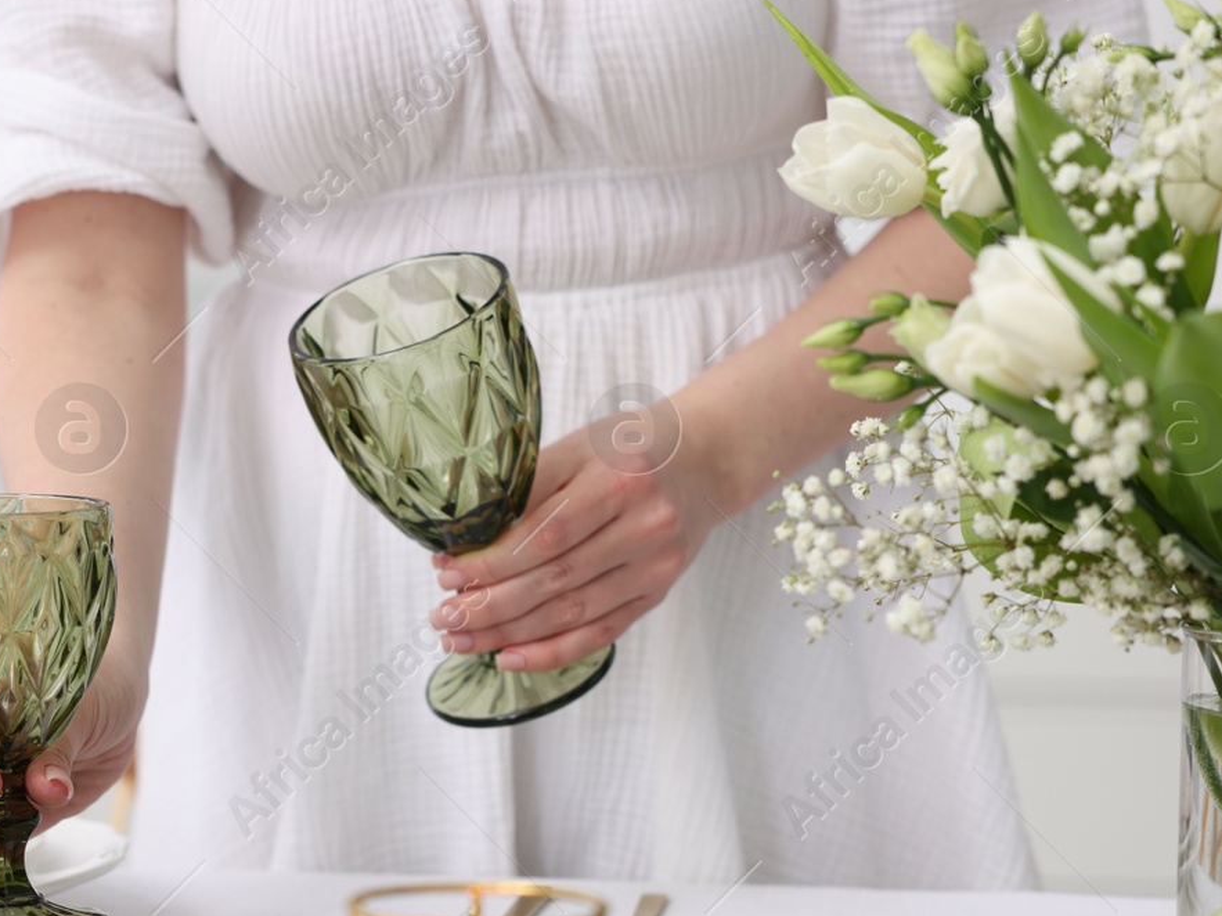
How wide is the textured glassware at column 436, row 436 from the gripper's point of view? Answer in cm. Format: JSON
=> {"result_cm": 7.8}
I'd like the real length of the textured glassware at column 436, row 436, please. Answer in cm. Format: JSON
=> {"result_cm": 17.8}
